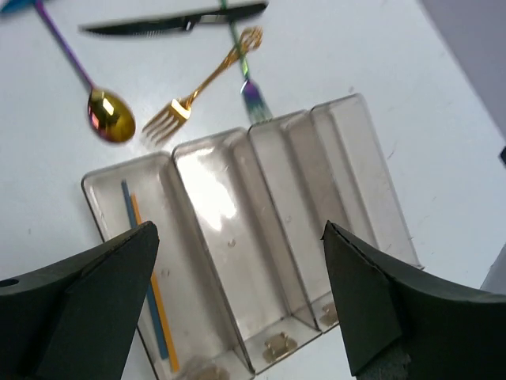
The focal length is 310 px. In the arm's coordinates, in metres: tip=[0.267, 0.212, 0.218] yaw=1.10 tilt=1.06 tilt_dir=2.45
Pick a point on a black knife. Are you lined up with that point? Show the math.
Black knife: pixel (183, 23)
Where the gripper would land if lowered straight down: (180, 232)
Offset right in the picture ~ -0.008 m
Offset up in the picture ~ 0.237 m
Picture right, in the arm's axes = (cos(yaw), sin(yaw)) = (cos(1.10), sin(1.10)) = (0.454, 0.891)
Picture up, in the arm's axes = (-sin(yaw), cos(yaw)) = (-0.891, 0.454)
Move = offset right * picture right + offset up * picture up = -0.008 * (0.454, 0.891) + 0.237 * (-0.891, 0.454) = (-0.215, 0.100) m
New position = tip + move = (0.267, 0.212) + (-0.215, 0.100) = (0.052, 0.312) m
Distance to move = sqrt((-0.215)**2 + 0.100**2) = 0.237 m
Lined up (within 0.02 m)? 0.237 >= 0.02, so no
